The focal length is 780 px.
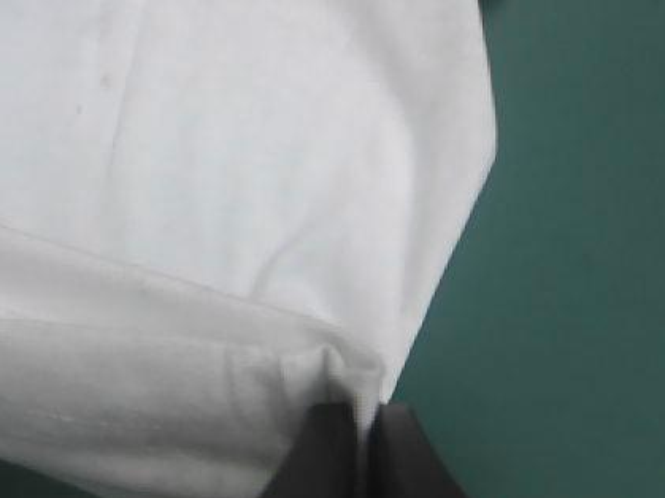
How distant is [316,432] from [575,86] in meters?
0.23

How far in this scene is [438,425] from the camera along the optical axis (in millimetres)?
271

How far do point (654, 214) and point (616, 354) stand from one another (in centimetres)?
5.4

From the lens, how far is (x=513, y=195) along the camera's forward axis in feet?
0.94

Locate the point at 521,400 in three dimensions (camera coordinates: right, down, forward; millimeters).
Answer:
(66, 53, 272)

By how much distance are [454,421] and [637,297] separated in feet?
0.26

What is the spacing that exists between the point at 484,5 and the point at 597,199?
8.7 centimetres

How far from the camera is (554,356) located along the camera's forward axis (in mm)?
275

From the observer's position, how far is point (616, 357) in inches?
10.84

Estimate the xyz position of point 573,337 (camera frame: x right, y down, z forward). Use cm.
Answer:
(8.6, 3.1, 27.7)

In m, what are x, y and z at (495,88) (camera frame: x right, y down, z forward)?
(0.062, -0.061, 0.297)

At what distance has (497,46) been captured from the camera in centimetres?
30.0

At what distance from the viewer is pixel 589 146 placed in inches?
11.49

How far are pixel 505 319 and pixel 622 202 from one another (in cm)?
6.3

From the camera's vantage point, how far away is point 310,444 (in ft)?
0.34

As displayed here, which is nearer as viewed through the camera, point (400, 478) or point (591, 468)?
point (400, 478)

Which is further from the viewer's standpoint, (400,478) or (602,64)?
(602,64)

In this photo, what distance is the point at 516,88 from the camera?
0.30m

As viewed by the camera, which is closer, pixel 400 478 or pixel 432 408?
pixel 400 478

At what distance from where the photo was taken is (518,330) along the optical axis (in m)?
0.28

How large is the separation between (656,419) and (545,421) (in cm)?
3.9
